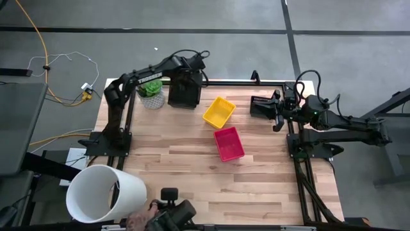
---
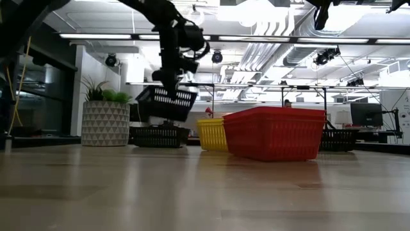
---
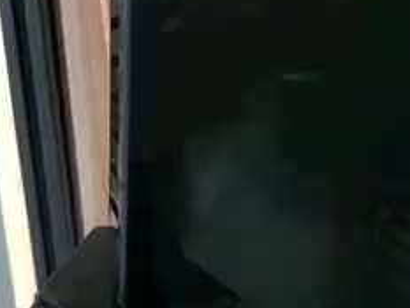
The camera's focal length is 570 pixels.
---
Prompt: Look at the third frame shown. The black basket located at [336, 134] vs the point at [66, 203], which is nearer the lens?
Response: That would be the black basket located at [336, 134].

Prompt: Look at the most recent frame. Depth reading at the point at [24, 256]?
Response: Looks like 27.8 centimetres.

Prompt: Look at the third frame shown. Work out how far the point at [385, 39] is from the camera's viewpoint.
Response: 20.5 centimetres, roughly.

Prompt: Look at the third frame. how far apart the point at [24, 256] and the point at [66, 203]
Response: Estimated: 4.1 centimetres.

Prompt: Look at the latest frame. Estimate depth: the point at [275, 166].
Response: 20.0 centimetres or so.

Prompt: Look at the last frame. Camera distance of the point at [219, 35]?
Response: 18.6 centimetres.

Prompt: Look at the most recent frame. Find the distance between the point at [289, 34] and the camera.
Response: It's 19.4 centimetres away.

